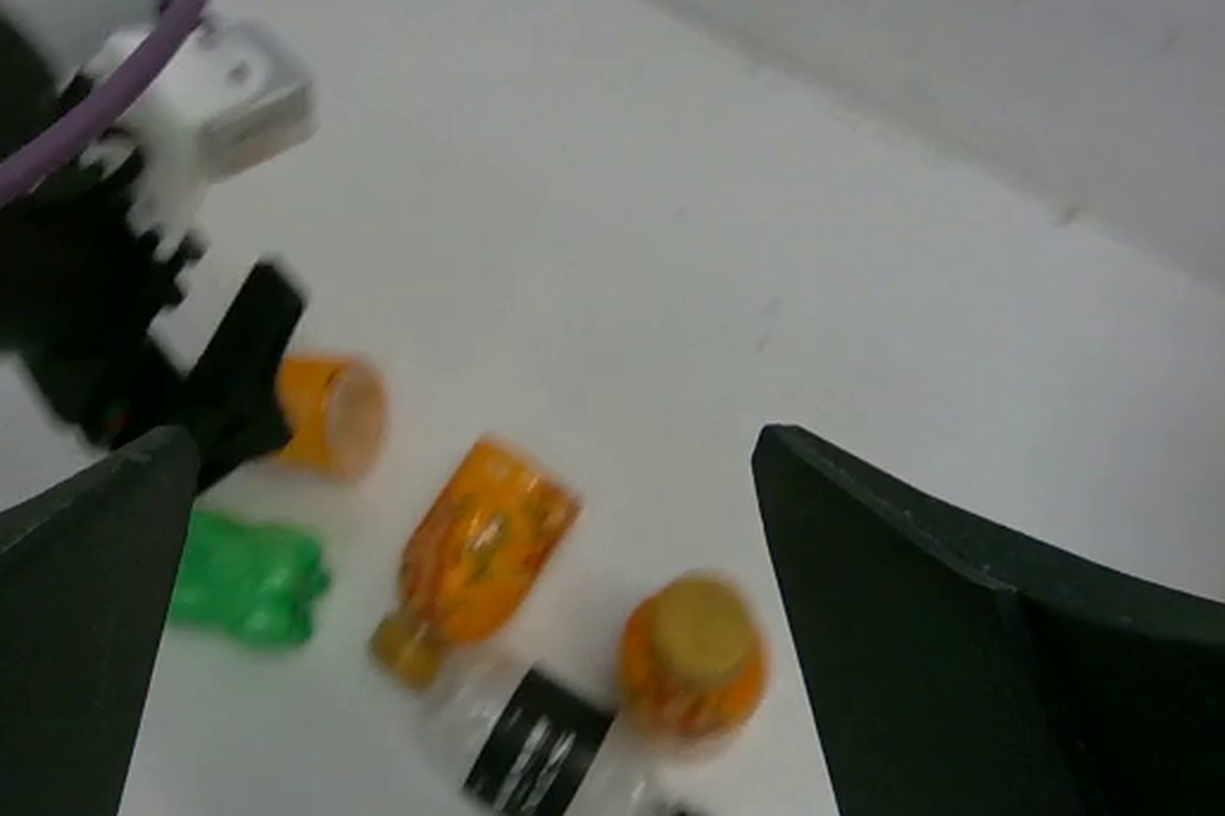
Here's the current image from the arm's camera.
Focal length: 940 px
Length of the orange bottle near (503, 512)?
Answer:
about 11.6 centimetres
To grasp the orange bottle near (503, 512), what opening width is needed?
Answer:
about 5.9 centimetres
The orange bottle near (503, 512) and the green plastic bottle near (253, 581): distance?
Answer:
about 12.6 centimetres
Estimate depth: the orange bottle near (503, 512).
Answer:
about 43.3 centimetres
